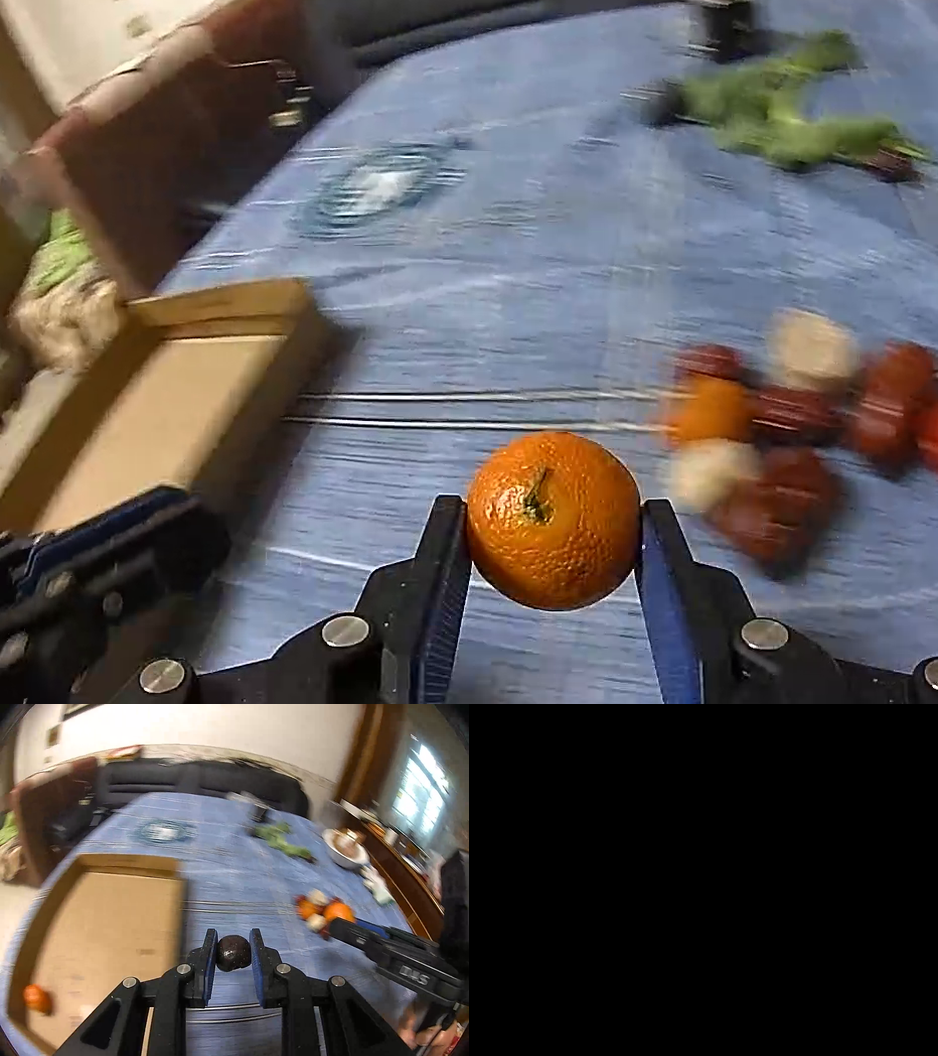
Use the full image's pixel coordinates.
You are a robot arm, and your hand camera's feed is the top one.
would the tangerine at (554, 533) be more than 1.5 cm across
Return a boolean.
True

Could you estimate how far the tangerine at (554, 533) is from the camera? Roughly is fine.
11 cm

